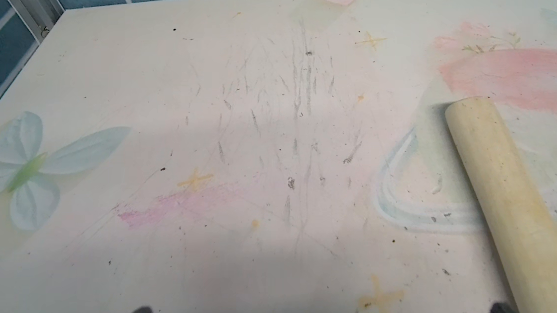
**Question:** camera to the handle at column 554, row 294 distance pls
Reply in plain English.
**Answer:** Roughly 15.2 cm from the viewpoint.

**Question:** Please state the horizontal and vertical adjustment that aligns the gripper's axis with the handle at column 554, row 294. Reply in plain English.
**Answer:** It's 10.7 cm to the right and 4.7 cm down in the gripper's frame.

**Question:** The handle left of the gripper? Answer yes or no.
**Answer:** No

